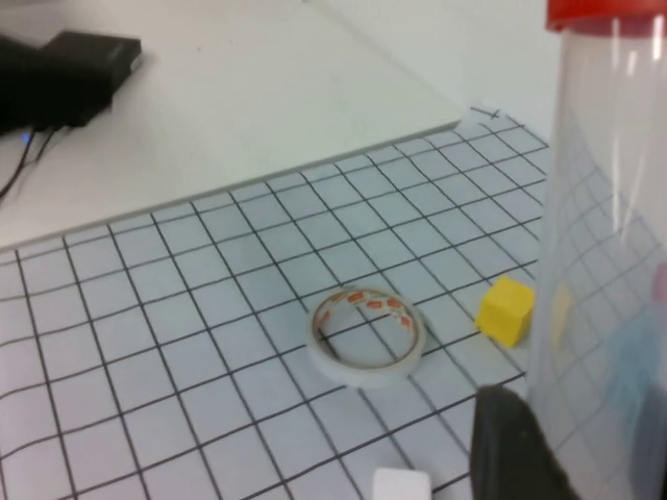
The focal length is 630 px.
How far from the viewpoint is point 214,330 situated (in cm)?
47.0

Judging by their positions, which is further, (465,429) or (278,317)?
(278,317)

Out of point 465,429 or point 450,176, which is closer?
point 465,429

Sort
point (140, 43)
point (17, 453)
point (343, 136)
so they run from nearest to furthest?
point (17, 453)
point (343, 136)
point (140, 43)

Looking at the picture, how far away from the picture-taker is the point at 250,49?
840 mm

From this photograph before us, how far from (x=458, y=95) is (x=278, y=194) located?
303 millimetres

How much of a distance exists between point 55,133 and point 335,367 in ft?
1.390

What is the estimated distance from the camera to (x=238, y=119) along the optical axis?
70.9 cm

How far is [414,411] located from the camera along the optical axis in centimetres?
43.6

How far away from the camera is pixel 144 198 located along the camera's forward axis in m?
0.596

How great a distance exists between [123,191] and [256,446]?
305 millimetres

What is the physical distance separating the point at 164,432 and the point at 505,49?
0.539m

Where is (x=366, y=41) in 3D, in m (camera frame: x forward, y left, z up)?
(0.873, -0.057, 0.299)

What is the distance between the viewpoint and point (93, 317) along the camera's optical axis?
0.475m

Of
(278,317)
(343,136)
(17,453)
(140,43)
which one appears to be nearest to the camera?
(17,453)

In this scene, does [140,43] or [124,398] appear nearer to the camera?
[124,398]

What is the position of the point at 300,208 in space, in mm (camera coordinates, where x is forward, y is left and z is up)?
(587, 23, 45)

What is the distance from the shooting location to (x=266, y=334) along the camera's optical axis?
0.470m

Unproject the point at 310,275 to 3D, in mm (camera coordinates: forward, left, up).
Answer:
(520, 12, -15)

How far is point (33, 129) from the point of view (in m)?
0.673

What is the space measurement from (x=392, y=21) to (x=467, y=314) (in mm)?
482

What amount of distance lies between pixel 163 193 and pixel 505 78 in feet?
1.309

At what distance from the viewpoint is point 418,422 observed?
43.0cm
